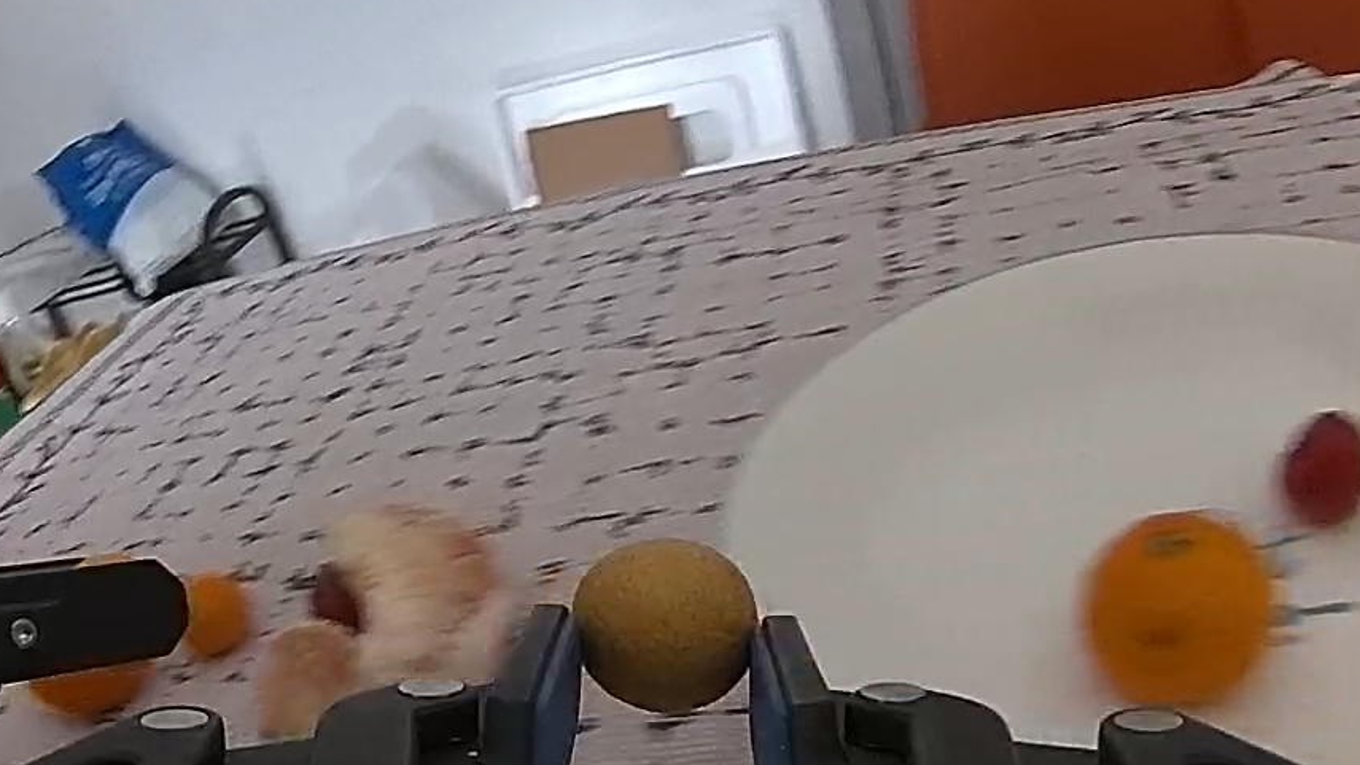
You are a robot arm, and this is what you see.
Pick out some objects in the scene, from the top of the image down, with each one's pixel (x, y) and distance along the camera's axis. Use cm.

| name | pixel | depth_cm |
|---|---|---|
| brown cardboard box | [575, 159] | 185.3 |
| blue white plastic bag | [126, 198] | 188.9 |
| red date fruit | [334, 598] | 30.2 |
| orange fruit | [218, 605] | 32.3 |
| orange fruit | [1179, 608] | 19.9 |
| orange fruit | [102, 692] | 30.2 |

